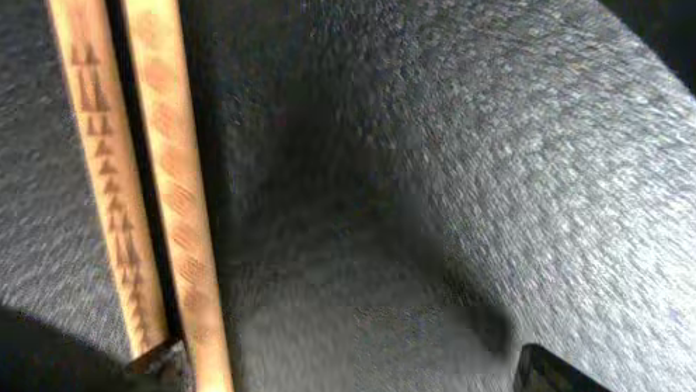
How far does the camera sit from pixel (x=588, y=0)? about 77 millimeters
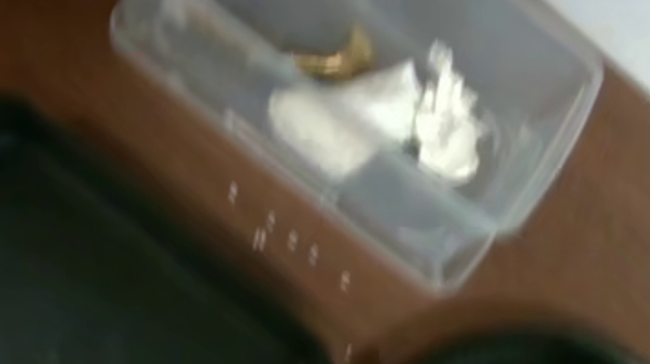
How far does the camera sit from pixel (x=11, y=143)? about 397 millimeters
